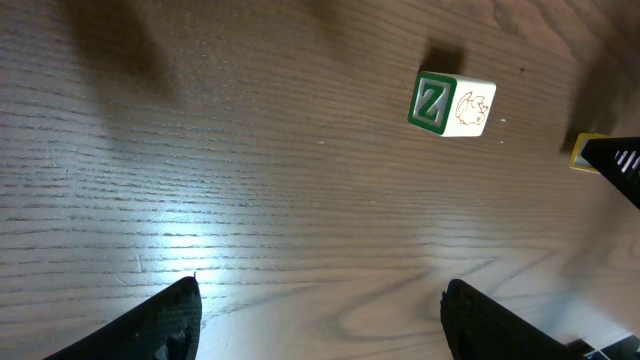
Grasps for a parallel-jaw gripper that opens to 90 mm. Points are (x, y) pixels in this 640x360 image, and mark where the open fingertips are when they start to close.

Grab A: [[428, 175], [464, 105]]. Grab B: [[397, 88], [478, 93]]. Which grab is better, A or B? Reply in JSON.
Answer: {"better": "B", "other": "finger_hits_object"}

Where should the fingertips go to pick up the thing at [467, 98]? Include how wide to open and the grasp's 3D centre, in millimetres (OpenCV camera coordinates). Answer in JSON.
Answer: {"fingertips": [[429, 49], [445, 141]], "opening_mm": 60, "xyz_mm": [67, -47, 188]}

